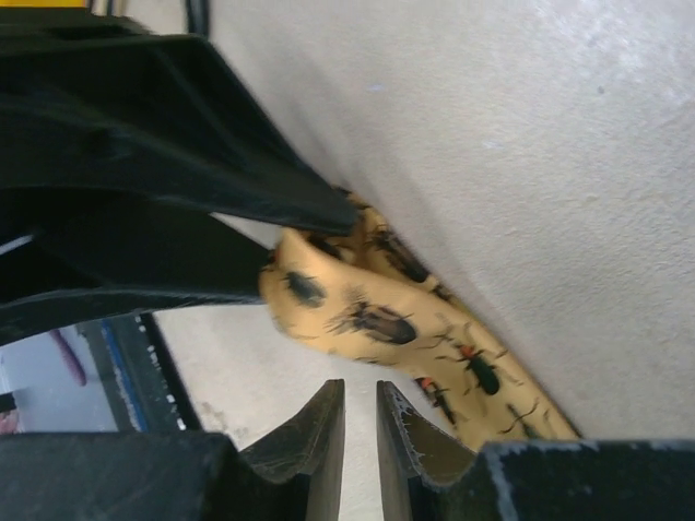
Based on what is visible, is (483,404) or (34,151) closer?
(34,151)

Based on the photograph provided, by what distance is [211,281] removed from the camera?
0.526ft

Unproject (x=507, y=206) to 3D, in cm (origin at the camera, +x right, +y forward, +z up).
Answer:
(4.9, 14.3, 1.6)

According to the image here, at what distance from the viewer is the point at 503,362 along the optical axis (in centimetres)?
14.2

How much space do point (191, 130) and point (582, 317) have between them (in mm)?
124

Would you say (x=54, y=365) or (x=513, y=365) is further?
(x=54, y=365)

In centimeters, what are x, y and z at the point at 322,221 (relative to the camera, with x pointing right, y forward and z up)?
(-0.8, 15.0, 1.2)

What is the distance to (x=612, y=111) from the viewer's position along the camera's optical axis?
0.390ft

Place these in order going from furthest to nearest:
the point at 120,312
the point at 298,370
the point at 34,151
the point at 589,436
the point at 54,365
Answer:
the point at 54,365
the point at 298,370
the point at 120,312
the point at 589,436
the point at 34,151

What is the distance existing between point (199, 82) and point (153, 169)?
5.0 cm

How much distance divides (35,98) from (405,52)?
0.366 ft

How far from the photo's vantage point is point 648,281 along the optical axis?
0.117 meters

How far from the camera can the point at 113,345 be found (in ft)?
1.300

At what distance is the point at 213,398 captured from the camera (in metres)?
0.292

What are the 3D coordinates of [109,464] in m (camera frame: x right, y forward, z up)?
(-0.016, 0.033, -0.014)

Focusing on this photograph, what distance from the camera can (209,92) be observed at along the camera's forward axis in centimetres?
15.7

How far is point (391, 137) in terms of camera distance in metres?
0.172

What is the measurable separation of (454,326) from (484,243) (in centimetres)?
2.8

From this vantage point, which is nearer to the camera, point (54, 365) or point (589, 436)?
point (589, 436)

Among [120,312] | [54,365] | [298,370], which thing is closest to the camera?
[120,312]

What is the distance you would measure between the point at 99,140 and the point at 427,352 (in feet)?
0.356

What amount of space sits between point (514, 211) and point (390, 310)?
48 mm

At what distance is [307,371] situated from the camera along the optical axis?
0.730 ft
